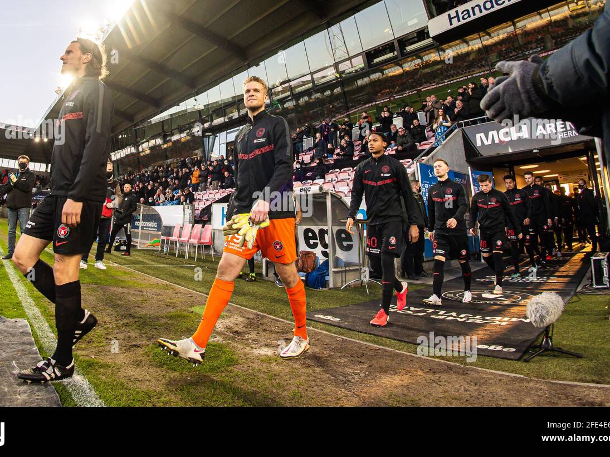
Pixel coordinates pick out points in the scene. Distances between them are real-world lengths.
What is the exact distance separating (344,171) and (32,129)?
4036cm

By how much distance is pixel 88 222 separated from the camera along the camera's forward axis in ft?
6.81

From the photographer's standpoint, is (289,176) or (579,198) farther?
(579,198)

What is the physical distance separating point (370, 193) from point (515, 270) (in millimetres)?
5989

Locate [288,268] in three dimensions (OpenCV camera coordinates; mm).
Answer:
(-137, 321, 2704)

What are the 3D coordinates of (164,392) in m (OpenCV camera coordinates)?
(-0.82, 0.96, 1.93)

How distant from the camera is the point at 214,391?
201 cm

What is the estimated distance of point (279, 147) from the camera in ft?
8.97

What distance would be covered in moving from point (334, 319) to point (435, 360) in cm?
155

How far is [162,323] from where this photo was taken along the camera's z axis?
11.1ft

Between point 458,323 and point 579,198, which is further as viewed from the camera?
point 579,198

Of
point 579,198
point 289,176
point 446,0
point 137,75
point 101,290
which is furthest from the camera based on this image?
point 137,75

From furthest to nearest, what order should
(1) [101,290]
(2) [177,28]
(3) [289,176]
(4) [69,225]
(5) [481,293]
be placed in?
1. (2) [177,28]
2. (5) [481,293]
3. (1) [101,290]
4. (3) [289,176]
5. (4) [69,225]

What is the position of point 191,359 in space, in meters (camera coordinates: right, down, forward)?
(-0.76, 0.87, 2.22)

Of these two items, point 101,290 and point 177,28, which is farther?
point 177,28

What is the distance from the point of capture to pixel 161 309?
3969 millimetres

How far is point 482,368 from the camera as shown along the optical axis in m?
2.71

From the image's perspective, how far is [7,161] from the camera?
47.3 meters

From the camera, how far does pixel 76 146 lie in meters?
2.11

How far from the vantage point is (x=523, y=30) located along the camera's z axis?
624 inches

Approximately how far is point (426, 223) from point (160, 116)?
93.1 ft

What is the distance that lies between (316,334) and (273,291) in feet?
9.09

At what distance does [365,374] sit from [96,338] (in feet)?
7.25
